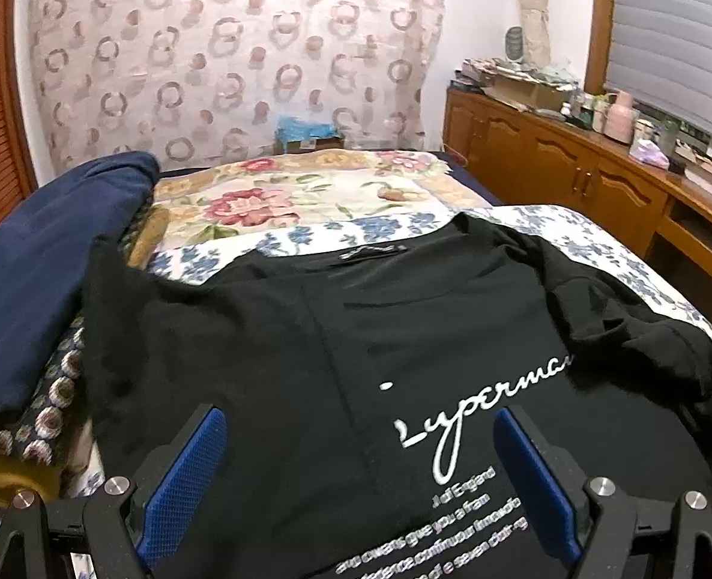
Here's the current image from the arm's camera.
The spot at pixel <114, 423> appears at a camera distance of 15 cm.
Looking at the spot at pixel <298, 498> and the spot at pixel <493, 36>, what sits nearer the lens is the spot at pixel <298, 498>.
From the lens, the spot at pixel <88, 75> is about 125 cm away.
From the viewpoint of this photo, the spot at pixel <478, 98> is 173 cm away.
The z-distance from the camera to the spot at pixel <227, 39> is 146 cm.
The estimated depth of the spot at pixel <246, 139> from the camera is 180 cm.
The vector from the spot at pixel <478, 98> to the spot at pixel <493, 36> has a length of 58 cm.
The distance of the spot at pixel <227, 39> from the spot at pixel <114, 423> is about 192 cm.
